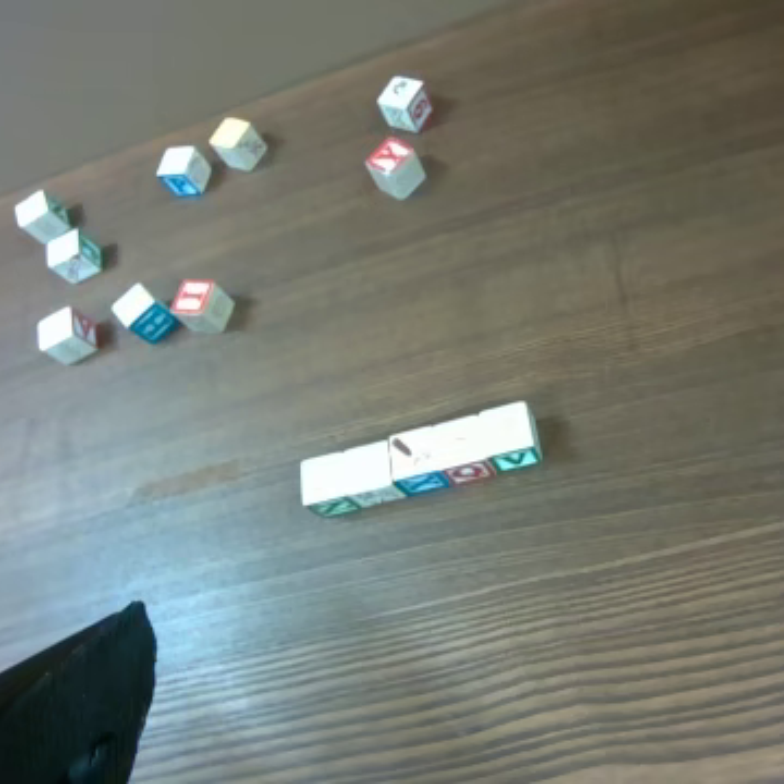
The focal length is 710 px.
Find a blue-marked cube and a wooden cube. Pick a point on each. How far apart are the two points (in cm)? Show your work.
Blue-marked cube: pixel (140, 312), depth ≈ 54.6 cm
Wooden cube: pixel (68, 340), depth ≈ 56.3 cm
Difference across the image ≈ 7.0 cm
Depth difference = 56.3 - 54.6 = 1.7 cm
Straight-line distance = sqrt(difference across the image^2 + depth difference^2) = sqrt(7.0^2 + 1.7^2) = 7.2 cm
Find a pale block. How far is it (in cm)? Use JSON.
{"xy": [203, 305], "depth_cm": 53.3}
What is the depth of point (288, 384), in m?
0.52
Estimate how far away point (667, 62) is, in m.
0.56
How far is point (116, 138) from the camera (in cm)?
68.7
